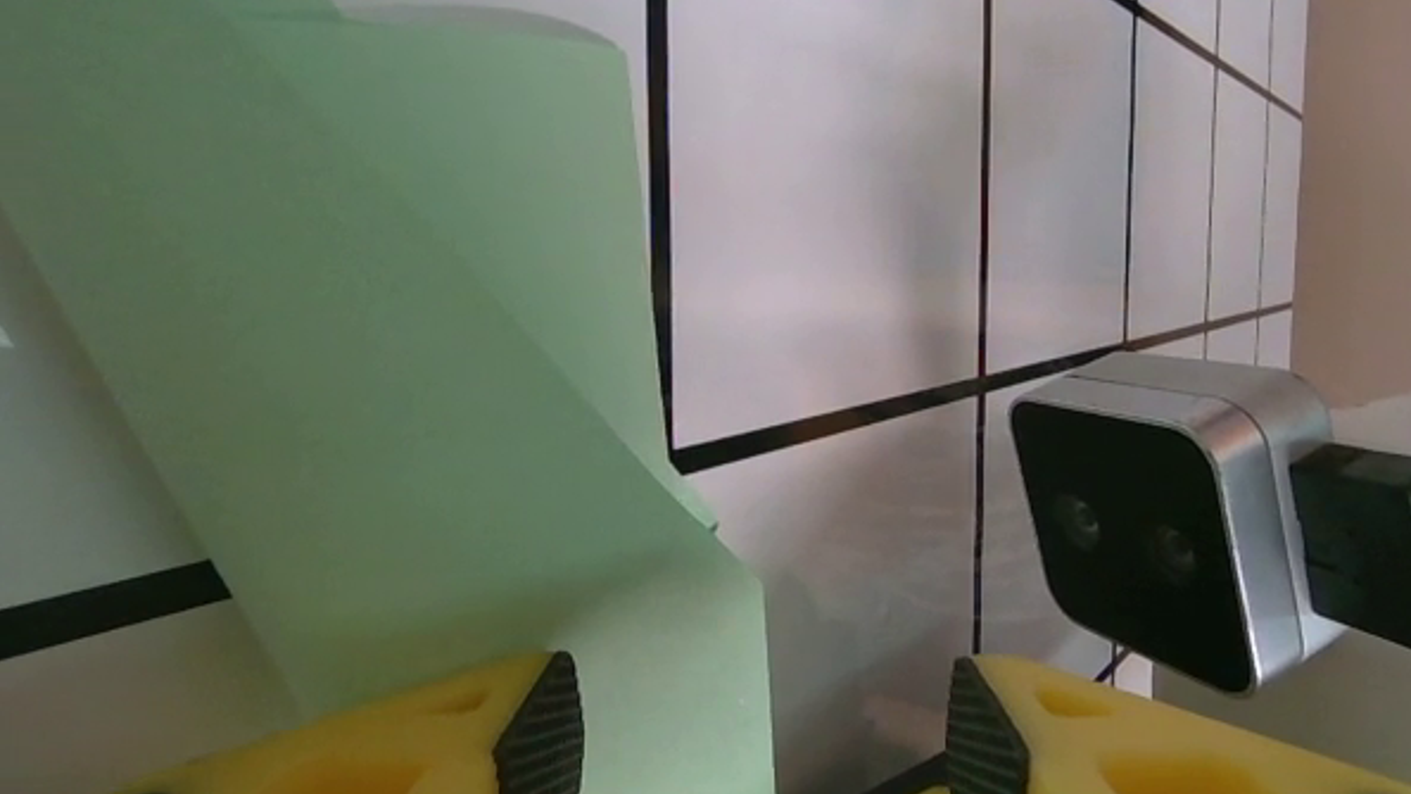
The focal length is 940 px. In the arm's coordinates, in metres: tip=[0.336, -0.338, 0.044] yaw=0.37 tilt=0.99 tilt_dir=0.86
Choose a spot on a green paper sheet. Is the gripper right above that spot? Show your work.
Green paper sheet: pixel (500, 124)
Where the gripper would land: (534, 624)
Offset right in the picture ≈ -0.006 m
Offset up in the picture ≈ 0.059 m
Picture right, in the arm's axes = (cos(yaw), sin(yaw)) = (cos(0.37), sin(0.37)) = (0.932, 0.362)
Picture up, in the arm's axes = (-sin(yaw), cos(yaw)) = (-0.362, 0.932)
Move = offset right * picture right + offset up * picture up = -0.006 * (0.932, 0.362) + 0.059 * (-0.362, 0.932) = (-0.027, 0.053) m
Target = tip + move = (0.336, -0.338) + (-0.027, 0.053) = (0.309, -0.285) m
Length of the move = sqrt((-0.027)^2 + 0.053^2) = 0.059 m
Lined up (within 0.02 m)? 0.059 >= 0.02, so no
